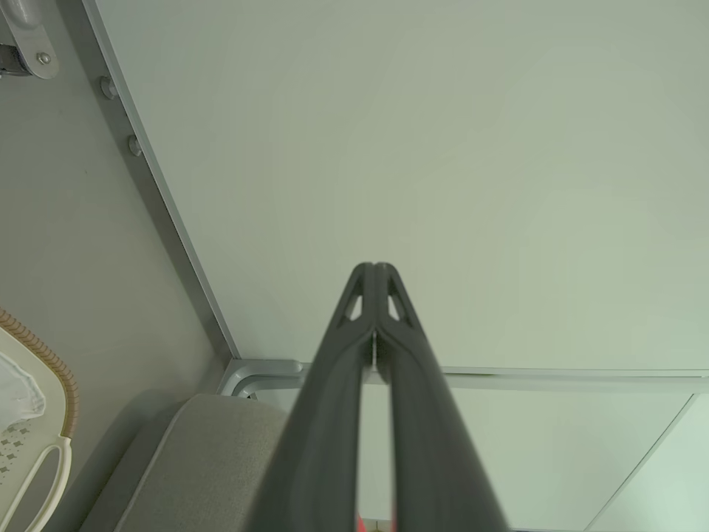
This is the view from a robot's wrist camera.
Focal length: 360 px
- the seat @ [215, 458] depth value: 23 inches
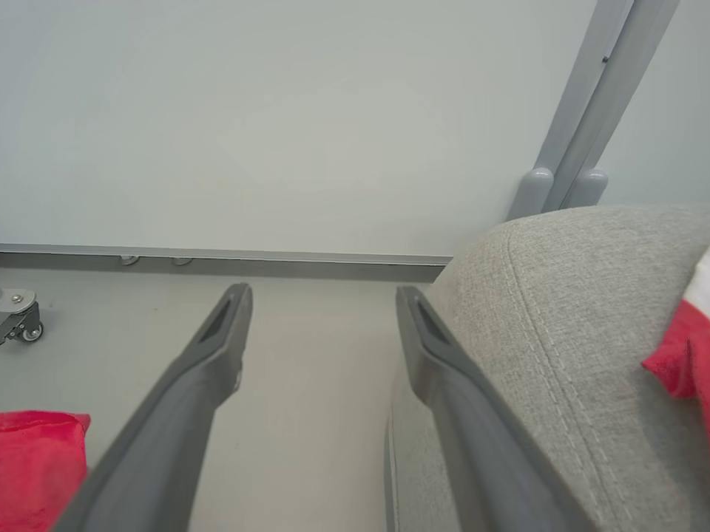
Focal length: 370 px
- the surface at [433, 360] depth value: 3 inches
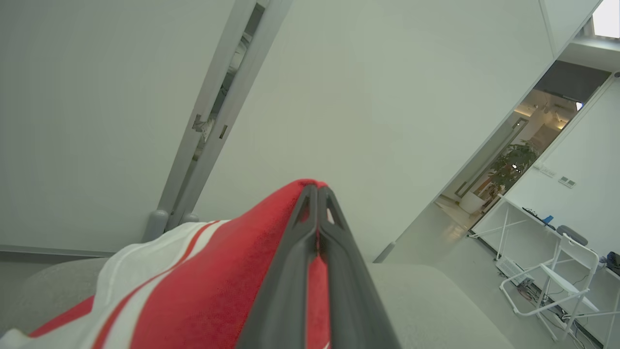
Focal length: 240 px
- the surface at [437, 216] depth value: 134 inches
